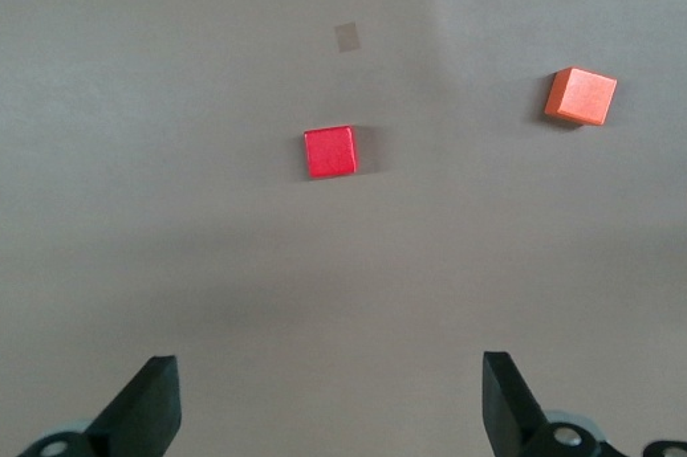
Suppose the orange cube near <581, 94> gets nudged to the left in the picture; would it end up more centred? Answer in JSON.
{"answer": "yes"}

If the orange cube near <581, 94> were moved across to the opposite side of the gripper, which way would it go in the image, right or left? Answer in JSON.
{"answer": "left"}

